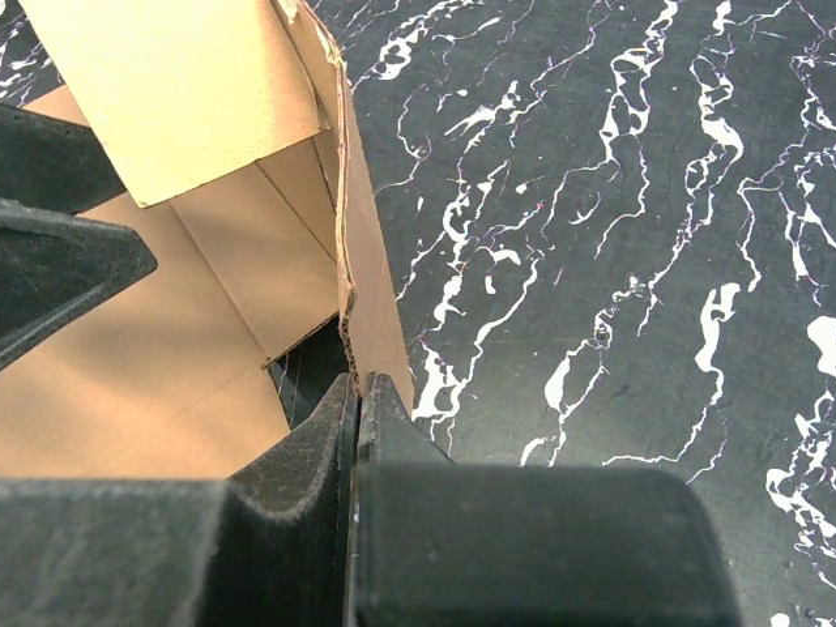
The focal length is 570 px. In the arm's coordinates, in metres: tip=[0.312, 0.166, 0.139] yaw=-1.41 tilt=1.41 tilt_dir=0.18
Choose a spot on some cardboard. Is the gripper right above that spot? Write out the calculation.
Cardboard: at (208, 81)
Spot straight below the gripper: (416, 496)
Gap right in the image: about -0.031 m
Gap up in the image: about 0.065 m
Image right, in the arm's axes = (cos(yaw), sin(yaw)) = (cos(-1.41), sin(-1.41)) = (0.160, -0.987)
Image up, in the arm's axes = (-sin(yaw), cos(yaw)) = (0.987, 0.160)
Move = gap right * image right + gap up * image up = -0.031 * (0.160, -0.987) + 0.065 * (0.987, 0.160) = (0.059, 0.041) m
Goal = tip + move = (0.312, 0.166) + (0.059, 0.041) = (0.371, 0.207) m
Distance to move = sqrt(0.059^2 + 0.041^2) = 0.072 m
Lined up (within 0.02 m)? 0.072 >= 0.02, so no
